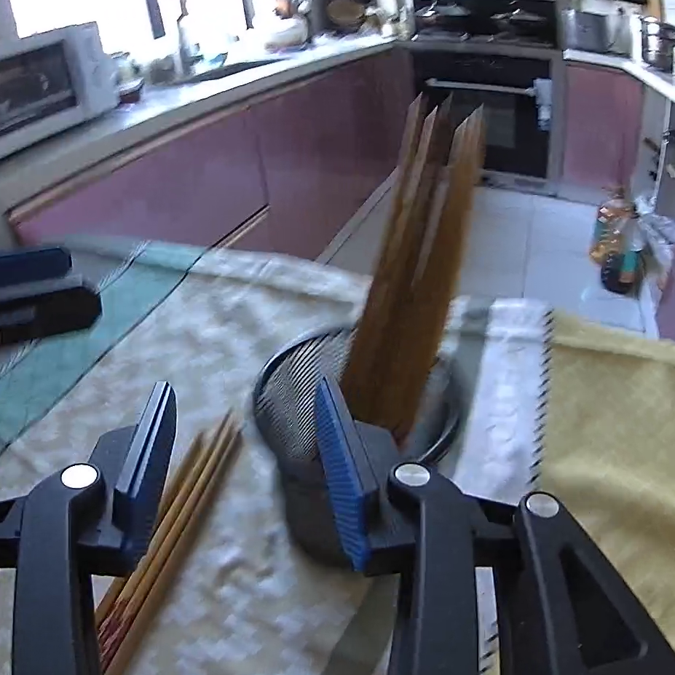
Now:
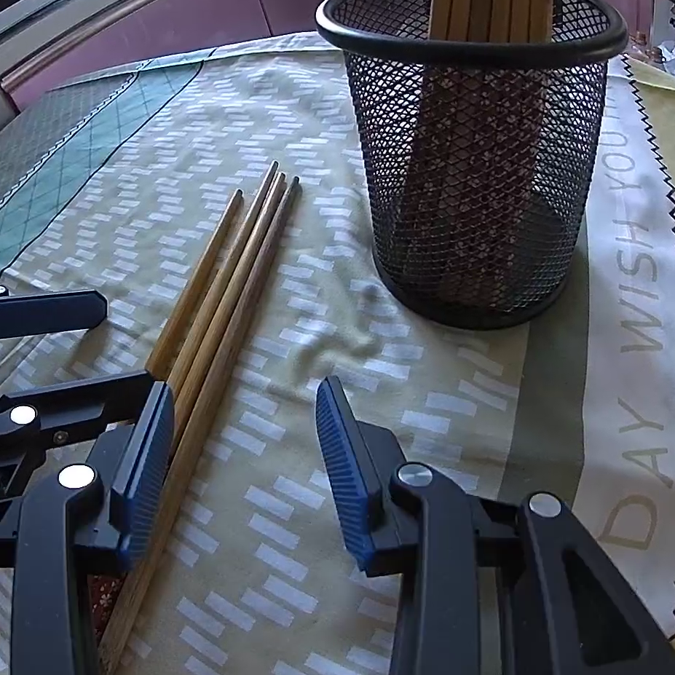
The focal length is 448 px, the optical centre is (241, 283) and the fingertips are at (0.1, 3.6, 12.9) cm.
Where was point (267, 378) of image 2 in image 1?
[199, 578]
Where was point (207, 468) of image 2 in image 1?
[155, 626]
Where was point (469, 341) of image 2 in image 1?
[332, 575]
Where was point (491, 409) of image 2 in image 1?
[329, 623]
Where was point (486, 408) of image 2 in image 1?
[326, 622]
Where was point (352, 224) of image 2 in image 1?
[273, 480]
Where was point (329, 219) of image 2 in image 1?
[257, 472]
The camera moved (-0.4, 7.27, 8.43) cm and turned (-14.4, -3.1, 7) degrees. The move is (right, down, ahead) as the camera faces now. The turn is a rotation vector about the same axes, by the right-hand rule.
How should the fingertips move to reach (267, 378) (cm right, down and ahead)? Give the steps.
Match in image 1: (199, 578)
Lens distortion: too large to triangulate
Depth by eye ≈ 15.3 cm
Right of the camera = (x - centre x) * depth / focal length = (267 - 241) * 15.3 / 448 = 0.9 cm
Down from the camera = (y - centre y) * depth / focal length = (378 - 283) * 15.3 / 448 = 3.2 cm
From the fingertips = (right, down, depth) - fingertips = (0.9, 3.2, 15.3) - (0.1, 3.6, 12.9) = (0.8, -0.4, 2.4) cm
Between the fingers? no
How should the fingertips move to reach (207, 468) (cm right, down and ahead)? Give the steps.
Match in image 1: (155, 626)
Lens distortion: too large to triangulate
Depth by eye ≈ 13.7 cm
Right of the camera ≈ -1.1 cm
Down from the camera ≈ 6.0 cm
From the fingertips = (right, down, depth) - fingertips = (-1.1, 6.0, 13.7) - (0.1, 3.6, 12.9) = (-1.2, 2.4, 0.8) cm
Between the fingers? no
